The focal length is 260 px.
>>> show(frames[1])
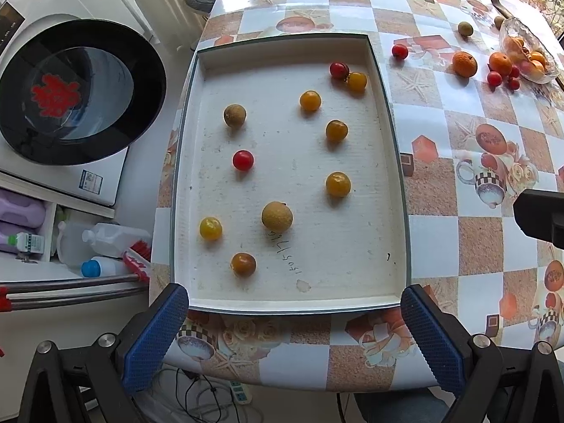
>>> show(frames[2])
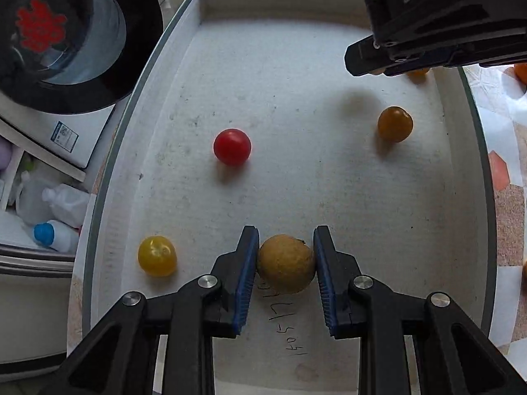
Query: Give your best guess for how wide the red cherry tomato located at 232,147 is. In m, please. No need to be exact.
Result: To fit around the red cherry tomato located at 232,147, the fingers should spread 0.02 m.
